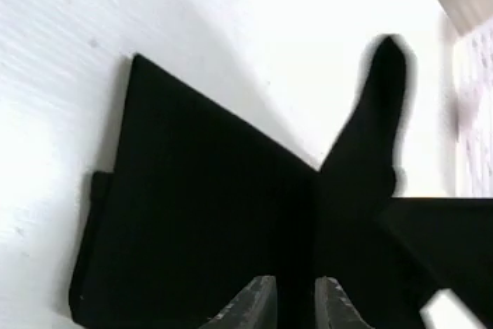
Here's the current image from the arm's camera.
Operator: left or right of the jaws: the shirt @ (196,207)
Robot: left
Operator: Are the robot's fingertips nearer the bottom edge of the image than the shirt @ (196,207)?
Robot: yes
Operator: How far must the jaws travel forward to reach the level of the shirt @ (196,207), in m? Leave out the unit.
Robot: 0.132
